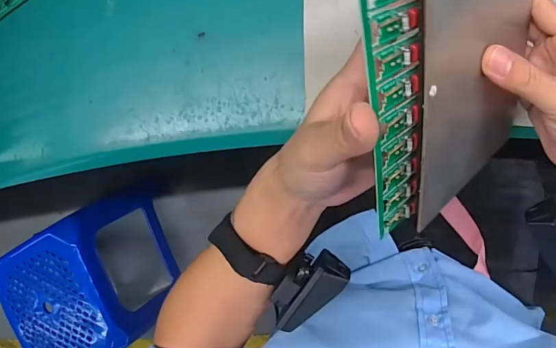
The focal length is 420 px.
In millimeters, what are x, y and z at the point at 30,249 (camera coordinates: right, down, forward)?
(-469, 113, 682)

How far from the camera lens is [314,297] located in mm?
307

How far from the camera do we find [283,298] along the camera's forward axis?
308 mm

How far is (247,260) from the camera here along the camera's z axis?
0.308 m

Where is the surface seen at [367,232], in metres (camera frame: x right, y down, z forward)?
(0.105, 0.069, 0.486)

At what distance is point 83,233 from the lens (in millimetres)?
707

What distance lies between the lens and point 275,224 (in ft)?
0.968

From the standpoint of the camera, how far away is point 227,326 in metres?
0.331

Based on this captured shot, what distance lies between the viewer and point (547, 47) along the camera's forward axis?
9.23 inches

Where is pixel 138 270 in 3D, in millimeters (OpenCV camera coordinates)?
(-410, 259, 1147)

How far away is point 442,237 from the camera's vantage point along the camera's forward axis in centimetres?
47.5

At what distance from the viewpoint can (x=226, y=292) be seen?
32.7 cm
